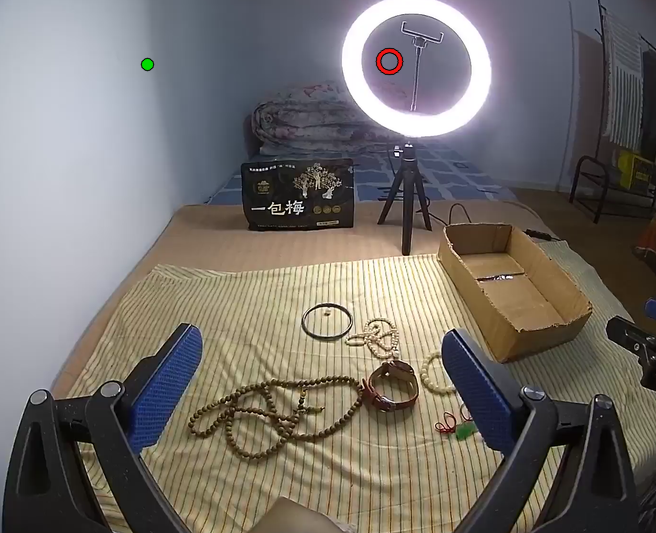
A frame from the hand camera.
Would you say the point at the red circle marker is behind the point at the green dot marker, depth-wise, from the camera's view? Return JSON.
{"answer": true}

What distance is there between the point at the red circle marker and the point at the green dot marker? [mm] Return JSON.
{"answer_mm": 1403}

